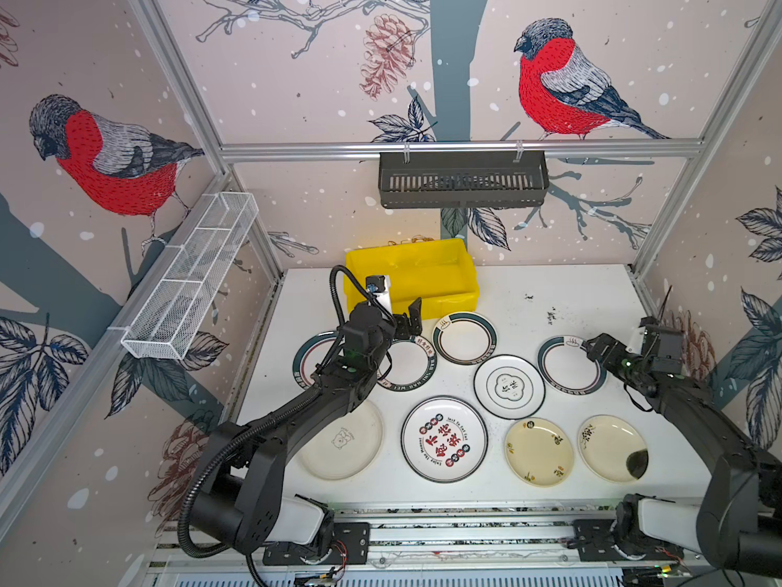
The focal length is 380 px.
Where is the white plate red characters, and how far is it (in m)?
(444, 439), 0.880 m
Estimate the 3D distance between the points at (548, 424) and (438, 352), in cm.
32.5
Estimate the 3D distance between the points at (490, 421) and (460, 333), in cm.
26.7
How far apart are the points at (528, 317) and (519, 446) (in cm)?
38.8
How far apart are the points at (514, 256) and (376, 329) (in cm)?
73.4
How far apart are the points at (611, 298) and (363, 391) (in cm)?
86.7
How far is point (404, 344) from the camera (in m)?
1.054
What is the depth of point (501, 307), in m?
1.146
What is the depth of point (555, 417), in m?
0.920
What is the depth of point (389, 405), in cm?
94.5
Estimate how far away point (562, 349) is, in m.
1.045
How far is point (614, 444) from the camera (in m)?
0.864
